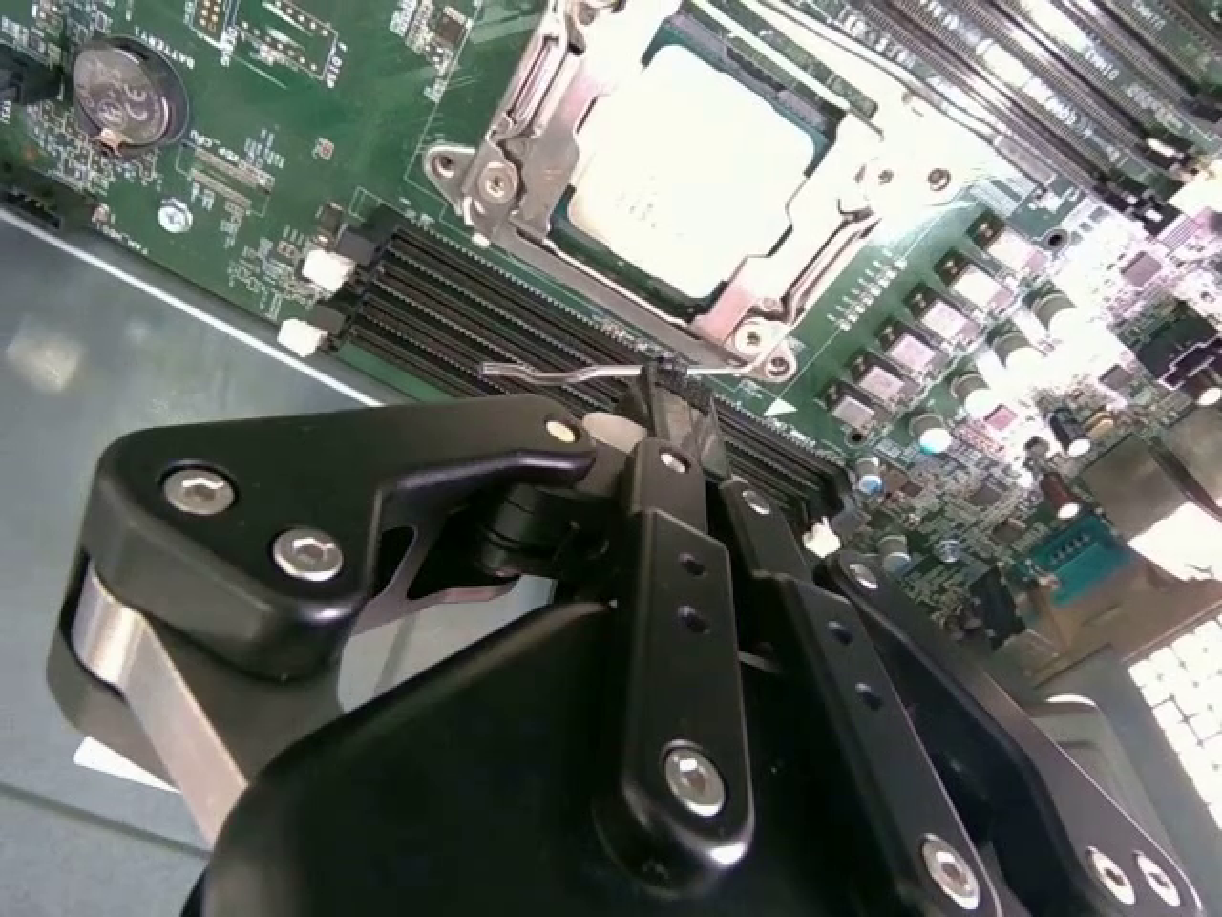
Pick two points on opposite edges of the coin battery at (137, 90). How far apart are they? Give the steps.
Physical span ≈ 2.5 cm
Edge pixels: (73, 106), (181, 80)
Span in the image = √((181 − 73)² + (106 − 80)²) = 111 px
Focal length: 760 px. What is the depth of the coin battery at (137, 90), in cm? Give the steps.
Distance = focal length × physical span / span in the image = 760 × 2.5 / 111 = 17.1 cm
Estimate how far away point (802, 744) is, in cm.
8.2
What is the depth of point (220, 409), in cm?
17.9
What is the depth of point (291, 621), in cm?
6.8
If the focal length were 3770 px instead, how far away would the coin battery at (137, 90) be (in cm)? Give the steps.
Distance = focal length × physical span / span in the image = 3770 × 2.5 / 111 = 84.9 cm
